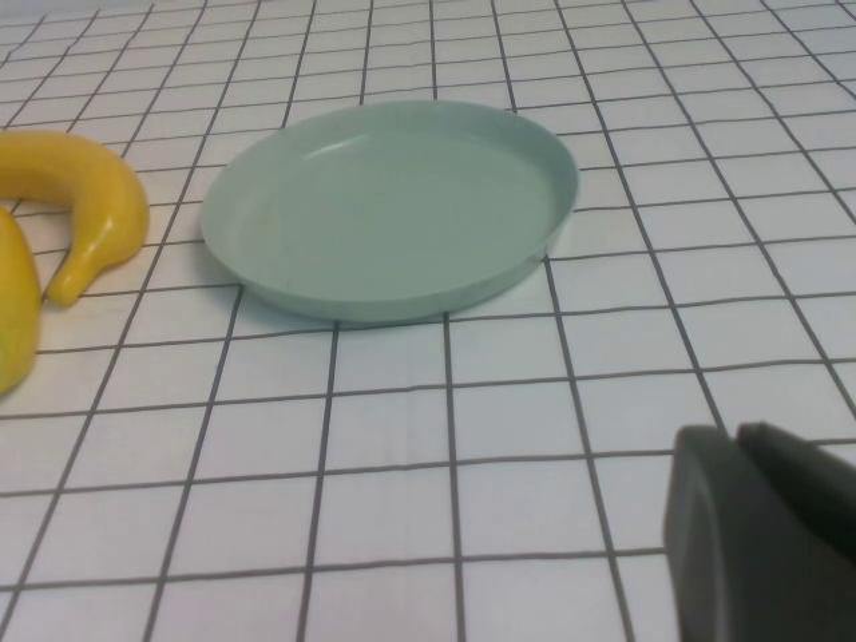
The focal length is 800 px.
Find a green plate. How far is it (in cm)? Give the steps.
Position in the image: (393, 210)
Edges: (202, 211), (569, 211)
Span in pixels = 569 − 202 = 367 px
Physical span ≈ 18.0 cm
Depth = focal length × physical span / span in pixels = 800 × 18.0 / 367 = 39.2 cm
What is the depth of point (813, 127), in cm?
46.9
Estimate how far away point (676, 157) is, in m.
0.451
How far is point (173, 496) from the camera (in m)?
0.284
